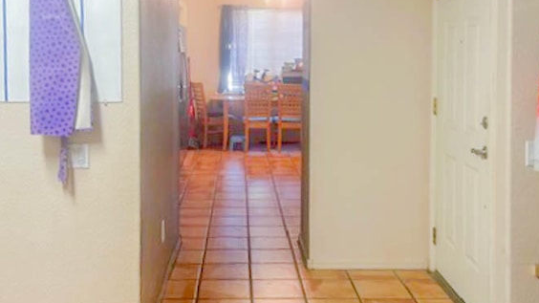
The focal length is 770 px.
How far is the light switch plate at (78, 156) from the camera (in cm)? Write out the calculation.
Edge pixels: (79, 143), (79, 169)
Real size ~ 10.4 cm
Apparent size = 169 - 143 = 26 px
Depth = focal length * real size / apparent size = 770 * 10.4 / 26 = 308.0 cm
